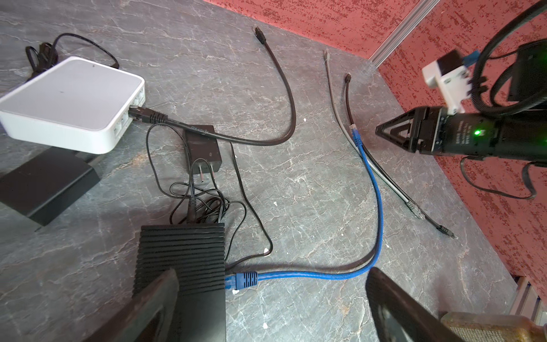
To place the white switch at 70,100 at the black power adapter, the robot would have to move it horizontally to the right in the image.
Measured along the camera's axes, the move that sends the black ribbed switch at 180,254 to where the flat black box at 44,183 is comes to 10 cm left, 5 cm up and 1 cm back.
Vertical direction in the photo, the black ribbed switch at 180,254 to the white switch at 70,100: up.
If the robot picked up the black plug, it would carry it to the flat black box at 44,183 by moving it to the left in the frame.
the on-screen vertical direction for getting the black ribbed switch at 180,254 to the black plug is up
